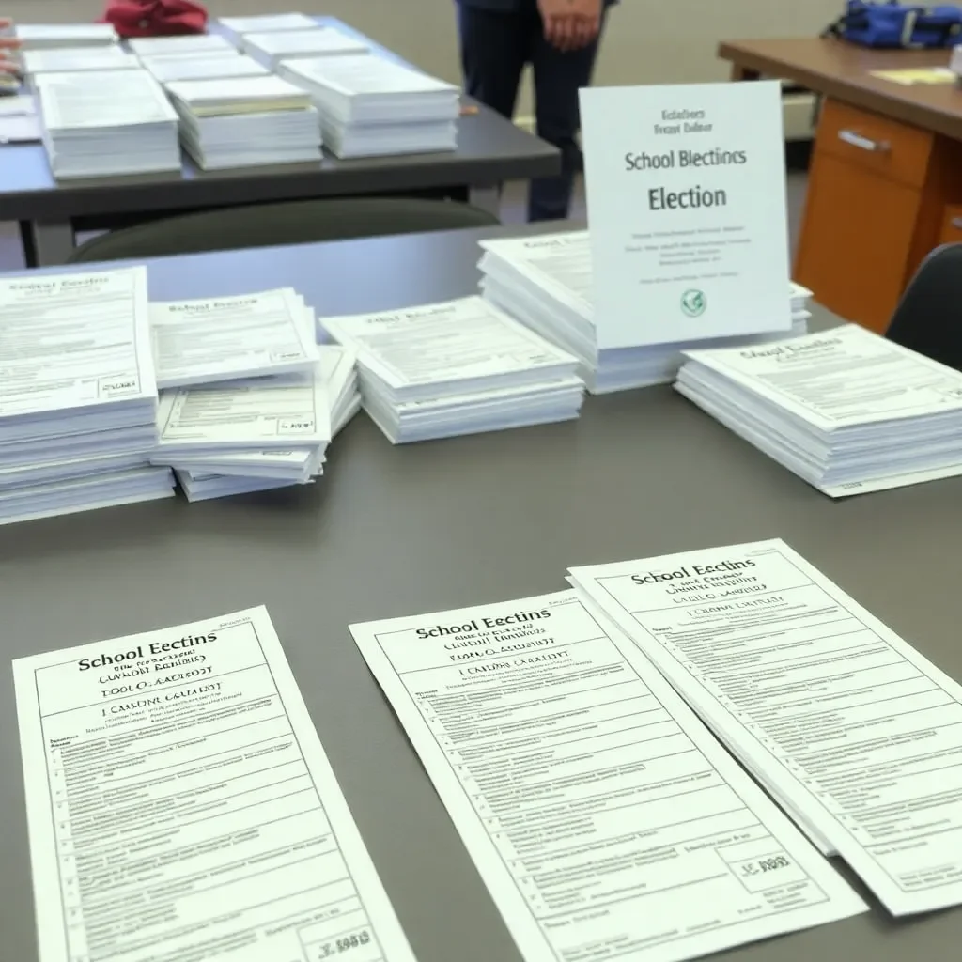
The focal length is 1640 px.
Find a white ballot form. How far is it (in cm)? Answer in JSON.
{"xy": [686, 211], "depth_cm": 174.2}
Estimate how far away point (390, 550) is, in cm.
150.4
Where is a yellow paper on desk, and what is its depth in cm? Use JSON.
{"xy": [917, 75], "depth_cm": 334.9}
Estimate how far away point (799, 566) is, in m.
1.486
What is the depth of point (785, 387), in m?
1.668
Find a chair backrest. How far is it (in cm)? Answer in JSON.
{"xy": [281, 226], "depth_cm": 225.0}
